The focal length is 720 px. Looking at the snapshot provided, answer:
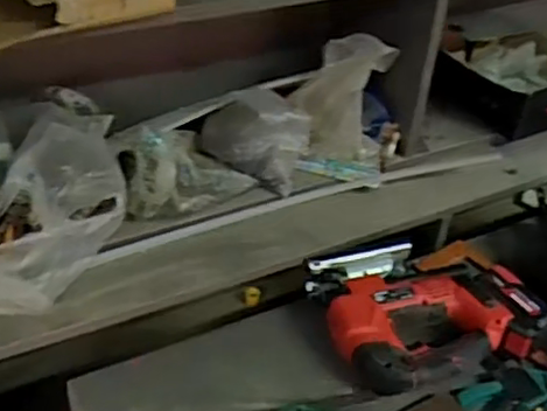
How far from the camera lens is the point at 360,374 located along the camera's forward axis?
94.5 cm

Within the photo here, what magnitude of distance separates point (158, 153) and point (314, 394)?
372 millimetres

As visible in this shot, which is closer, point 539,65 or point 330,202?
point 330,202

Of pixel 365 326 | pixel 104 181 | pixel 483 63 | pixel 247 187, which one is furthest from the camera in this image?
pixel 483 63

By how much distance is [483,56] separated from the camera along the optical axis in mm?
1414

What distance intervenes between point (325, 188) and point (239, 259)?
0.175 m

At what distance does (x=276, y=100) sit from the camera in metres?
1.147

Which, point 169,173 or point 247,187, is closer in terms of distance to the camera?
point 169,173

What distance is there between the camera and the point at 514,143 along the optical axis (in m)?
1.276

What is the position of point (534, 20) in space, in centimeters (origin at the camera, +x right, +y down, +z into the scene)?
(59.0, -41.8, 165.1)

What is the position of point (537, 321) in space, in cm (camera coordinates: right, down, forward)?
(35.3, 15.5, 97.8)

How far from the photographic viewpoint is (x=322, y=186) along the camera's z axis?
1.128 m

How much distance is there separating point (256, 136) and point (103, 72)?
0.931ft

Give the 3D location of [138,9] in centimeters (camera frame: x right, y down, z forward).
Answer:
(-14.9, -21.4, 79.2)

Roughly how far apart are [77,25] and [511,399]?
703 millimetres

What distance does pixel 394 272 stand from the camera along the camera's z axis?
1.098 meters

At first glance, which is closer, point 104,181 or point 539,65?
point 104,181

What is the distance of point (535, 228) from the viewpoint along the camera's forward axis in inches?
47.71

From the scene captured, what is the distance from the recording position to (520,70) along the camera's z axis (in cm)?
137.3

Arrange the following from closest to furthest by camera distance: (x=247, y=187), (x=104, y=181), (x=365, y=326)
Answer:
(x=104, y=181) → (x=365, y=326) → (x=247, y=187)

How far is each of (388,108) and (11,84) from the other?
0.601 m

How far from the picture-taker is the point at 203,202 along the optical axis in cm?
105.7

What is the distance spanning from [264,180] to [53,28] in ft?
1.455
